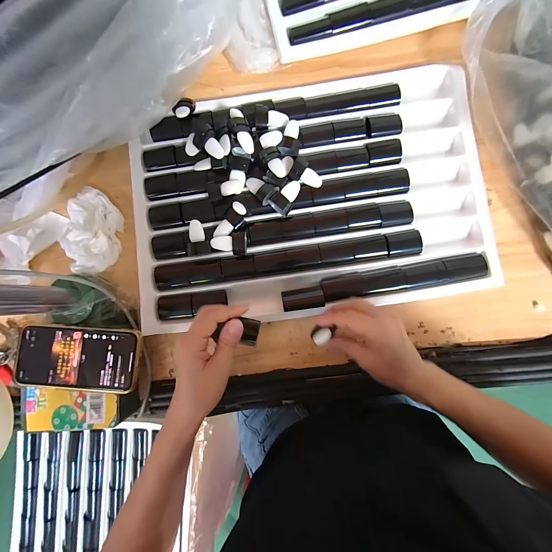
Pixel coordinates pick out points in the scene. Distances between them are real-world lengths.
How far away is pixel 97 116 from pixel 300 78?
0.962 ft

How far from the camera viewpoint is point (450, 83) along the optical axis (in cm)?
37.7

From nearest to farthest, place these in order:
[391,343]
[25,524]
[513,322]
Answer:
[391,343] < [513,322] < [25,524]

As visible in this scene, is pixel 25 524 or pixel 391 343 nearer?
pixel 391 343

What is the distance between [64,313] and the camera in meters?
0.322

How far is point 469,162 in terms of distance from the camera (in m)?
0.362

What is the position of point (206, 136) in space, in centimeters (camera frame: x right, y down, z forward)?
(-9.7, -19.4, 35.0)

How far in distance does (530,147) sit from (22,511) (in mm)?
1139

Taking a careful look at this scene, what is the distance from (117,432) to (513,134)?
0.909 m

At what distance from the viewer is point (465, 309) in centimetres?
37.0

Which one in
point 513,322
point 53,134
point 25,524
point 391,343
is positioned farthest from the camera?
point 25,524

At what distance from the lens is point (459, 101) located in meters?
0.371

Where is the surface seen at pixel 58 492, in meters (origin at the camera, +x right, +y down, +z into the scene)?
(-0.463, 0.461, 0.538)

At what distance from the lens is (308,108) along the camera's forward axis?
372 mm

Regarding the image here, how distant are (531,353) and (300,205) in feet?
1.276

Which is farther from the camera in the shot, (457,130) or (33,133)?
(457,130)

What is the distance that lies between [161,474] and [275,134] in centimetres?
42.2

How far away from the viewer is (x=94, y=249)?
0.360m

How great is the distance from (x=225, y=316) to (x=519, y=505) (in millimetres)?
371

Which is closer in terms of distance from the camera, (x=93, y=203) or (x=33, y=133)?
(x=33, y=133)

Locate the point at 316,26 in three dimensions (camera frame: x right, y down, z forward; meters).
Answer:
(0.059, -0.366, 0.369)

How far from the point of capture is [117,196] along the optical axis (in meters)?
0.390

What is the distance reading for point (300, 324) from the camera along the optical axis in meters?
0.365
